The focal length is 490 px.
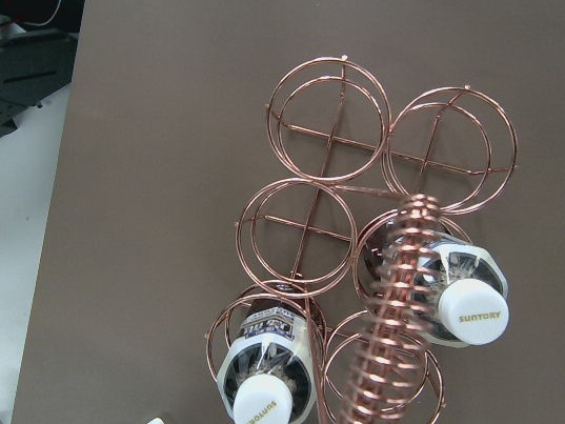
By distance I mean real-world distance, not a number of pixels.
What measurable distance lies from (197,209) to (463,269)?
27.8 cm

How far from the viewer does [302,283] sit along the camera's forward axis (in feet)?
1.50

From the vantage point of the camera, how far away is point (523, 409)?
1.455 ft

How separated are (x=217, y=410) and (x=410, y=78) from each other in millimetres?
366

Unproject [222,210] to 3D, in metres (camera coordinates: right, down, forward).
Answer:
(-0.058, -0.001, 0.472)

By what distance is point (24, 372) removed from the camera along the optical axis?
1.647 ft

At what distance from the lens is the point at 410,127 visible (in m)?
0.45

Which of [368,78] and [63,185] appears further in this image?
[63,185]

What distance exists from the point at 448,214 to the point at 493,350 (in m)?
0.13

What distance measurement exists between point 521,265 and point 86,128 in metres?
0.43

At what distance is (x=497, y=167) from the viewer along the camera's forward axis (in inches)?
17.34

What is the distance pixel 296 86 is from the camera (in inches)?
18.10

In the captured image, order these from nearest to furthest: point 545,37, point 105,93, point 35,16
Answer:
point 545,37 → point 105,93 → point 35,16

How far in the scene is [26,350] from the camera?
501 mm

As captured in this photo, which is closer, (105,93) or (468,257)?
(468,257)

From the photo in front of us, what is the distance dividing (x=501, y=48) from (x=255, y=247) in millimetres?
286

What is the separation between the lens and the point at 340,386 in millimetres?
463

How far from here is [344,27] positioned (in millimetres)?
452

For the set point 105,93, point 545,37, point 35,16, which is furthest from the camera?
point 35,16

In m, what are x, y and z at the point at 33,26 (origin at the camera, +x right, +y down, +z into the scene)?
(-0.275, -0.205, 0.544)

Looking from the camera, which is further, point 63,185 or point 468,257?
point 63,185

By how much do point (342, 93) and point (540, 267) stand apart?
239mm

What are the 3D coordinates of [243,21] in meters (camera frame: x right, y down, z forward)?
(-0.037, -0.179, 0.463)
